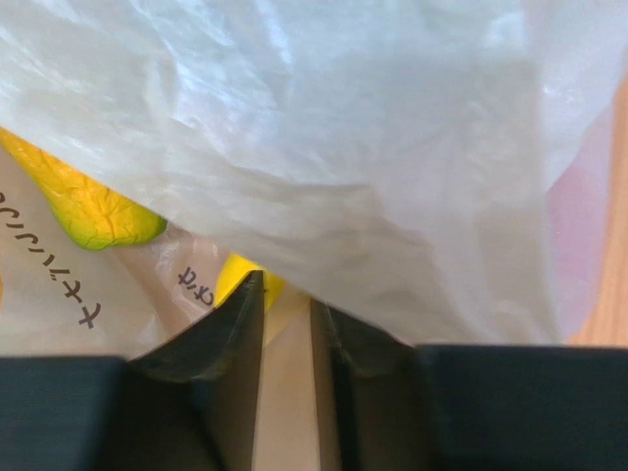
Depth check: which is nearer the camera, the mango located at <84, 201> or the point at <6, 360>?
The point at <6, 360>
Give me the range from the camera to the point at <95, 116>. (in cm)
14.8 cm
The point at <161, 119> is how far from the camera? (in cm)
15.2 cm
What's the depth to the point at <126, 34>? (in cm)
14.5 cm
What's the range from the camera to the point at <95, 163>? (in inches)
5.9 in
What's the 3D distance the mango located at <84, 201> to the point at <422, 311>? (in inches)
5.6 in
